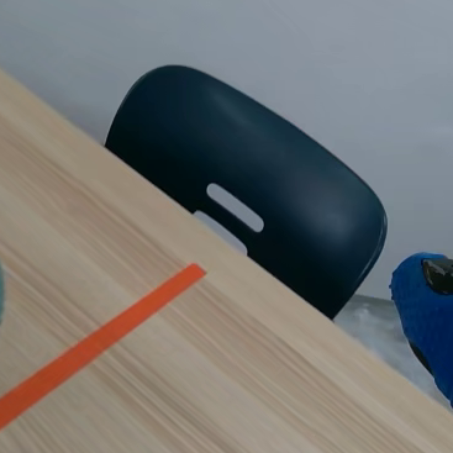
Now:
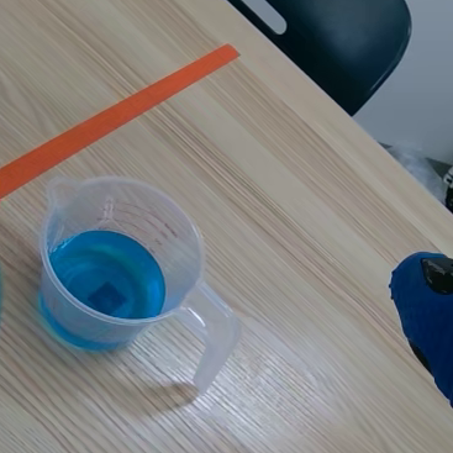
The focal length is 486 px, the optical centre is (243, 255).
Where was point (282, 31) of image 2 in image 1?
[259, 229]
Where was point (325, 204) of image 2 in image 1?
[309, 441]
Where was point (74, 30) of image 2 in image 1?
[23, 275]
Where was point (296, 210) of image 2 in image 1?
out of view
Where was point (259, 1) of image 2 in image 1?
[236, 201]
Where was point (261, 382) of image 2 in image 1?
out of view
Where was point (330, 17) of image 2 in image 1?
[304, 215]
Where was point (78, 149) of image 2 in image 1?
[6, 423]
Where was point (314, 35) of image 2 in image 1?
[291, 232]
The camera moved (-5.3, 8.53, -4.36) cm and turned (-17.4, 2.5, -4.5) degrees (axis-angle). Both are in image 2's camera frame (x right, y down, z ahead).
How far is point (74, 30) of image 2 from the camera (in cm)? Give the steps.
In image 1: (23, 275)
Lens distortion: small
With the camera's turn undone = (23, 275) rotated by (17.4, -2.5, 4.5) degrees = (-8, 104)
Shift in x = -8 − 74 = -82 px
Pixels from centre = -8 − 243 = -251 px
Depth = (focal length × move right − pixels from centre × move ahead) / shift = (486 × (-5.3) − (-251) × (-4.36)) / (-82) = (-2575.8 − 1094.36) / (-82) = -3670.16 / (-82) = 44.8 cm
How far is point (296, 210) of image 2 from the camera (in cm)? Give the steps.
In image 1: out of view, so can't triangulate
Depth ≈ 47.4 cm
